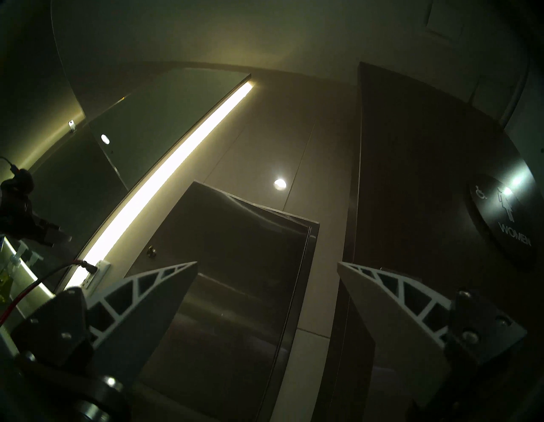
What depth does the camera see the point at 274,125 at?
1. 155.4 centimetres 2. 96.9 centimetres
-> 2
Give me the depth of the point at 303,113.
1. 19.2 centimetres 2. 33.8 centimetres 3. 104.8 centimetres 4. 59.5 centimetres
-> 3
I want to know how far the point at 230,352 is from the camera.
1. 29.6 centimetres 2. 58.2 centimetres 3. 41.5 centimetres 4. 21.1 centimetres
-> 3
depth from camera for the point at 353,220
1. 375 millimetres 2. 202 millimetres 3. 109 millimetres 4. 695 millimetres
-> 1
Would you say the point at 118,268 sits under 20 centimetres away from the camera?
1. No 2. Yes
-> 1
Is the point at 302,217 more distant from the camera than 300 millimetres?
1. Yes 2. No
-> 1
